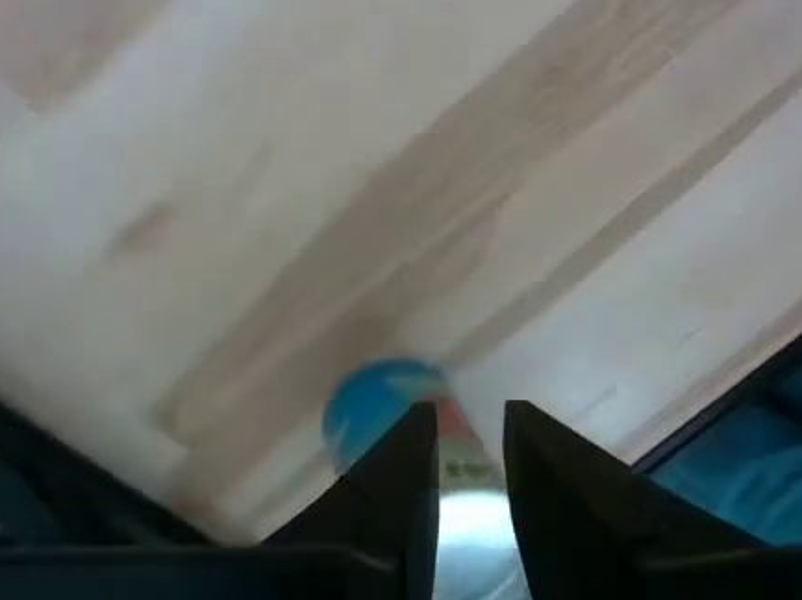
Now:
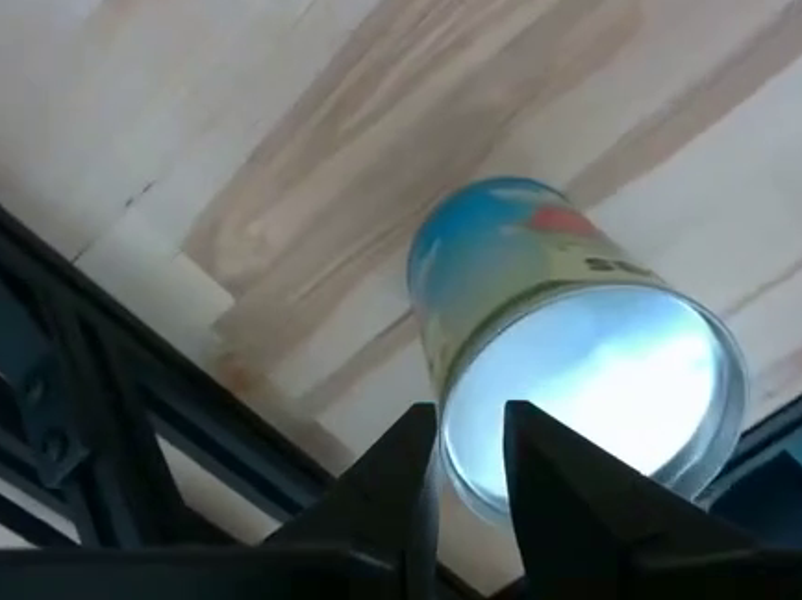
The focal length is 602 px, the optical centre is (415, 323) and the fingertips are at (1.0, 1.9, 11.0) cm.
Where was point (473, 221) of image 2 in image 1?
[371, 406]
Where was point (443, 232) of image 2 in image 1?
[350, 411]
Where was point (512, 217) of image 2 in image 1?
[400, 409]
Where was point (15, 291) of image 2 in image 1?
[9, 461]
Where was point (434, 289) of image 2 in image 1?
[345, 450]
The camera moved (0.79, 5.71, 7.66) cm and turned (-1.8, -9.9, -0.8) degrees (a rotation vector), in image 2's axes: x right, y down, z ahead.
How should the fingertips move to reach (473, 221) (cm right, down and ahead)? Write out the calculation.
Same point in image 1: (371, 406)
Lens distortion: small
Without the rotation = (371, 406) rotated by (1.8, 9.9, 0.8) degrees = (474, 387)
Disparity in y = 387 − 221 = 166 px
Pixels from centre = 387 − 323 = 64 px
Depth = (focal length × move down − pixels from centre × move ahead) ÷ disparity = (602 × 5.71 − 64 × 7.66) ÷ 166 = (3437.42 − 490.24) ÷ 166 = 2947.18 ÷ 166 = 17.8 cm
Right of the camera = (x − centre x) × depth ÷ focal length = (473 − 415) × 17.8 ÷ 602 = 1.7 cm
Down from the camera = (y − centre y) × depth ÷ focal length = (221 − 323) × 17.8 ÷ 602 = -3.0 cm
Offset = (right, down, depth) − fingertips = (1.7, -3.0, 17.8) − (1.0, 1.9, 11.0) = (0.7, -4.9, 6.8) cm
Is that point where the fingertips would close? no
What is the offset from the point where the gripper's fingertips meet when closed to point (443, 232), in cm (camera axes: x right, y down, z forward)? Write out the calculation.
Same point in image 1: (350, 411)
Lens distortion: small
Without the rotation = (350, 411) rotated by (1.8, 9.9, 0.8) degrees = (453, 391)
Disparity in y = 391 − 232 = 159 px
Pixels from centre = 391 − 323 = 68 px
Depth = (focal length × move down − pixels from centre × move ahead) ÷ disparity = (602 × 5.71 − 68 × 7.66) ÷ 159 = (3437.42 − 520.88) ÷ 159 = 2916.54 ÷ 159 = 18.3 cm
Right of the camera = (x − centre x) × depth ÷ focal length = (443 − 415) × 18.3 ÷ 602 = 0.9 cm
Down from the camera = (y − centre y) × depth ÷ focal length = (232 − 323) × 18.3 ÷ 602 = -2.8 cm
Offset = (right, down, depth) − fingertips = (0.9, -2.8, 18.3) − (1.0, 1.9, 11.0) = (-0.1, -4.7, 7.3) cm
Is that point where the fingertips would close? no
